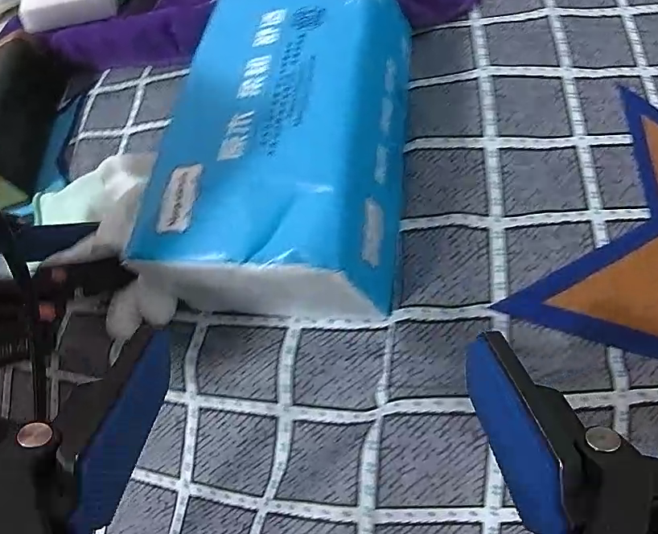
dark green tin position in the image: Dark green tin not visible.
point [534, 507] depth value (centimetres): 7.4
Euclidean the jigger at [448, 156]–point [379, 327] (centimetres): Can't see any jigger.
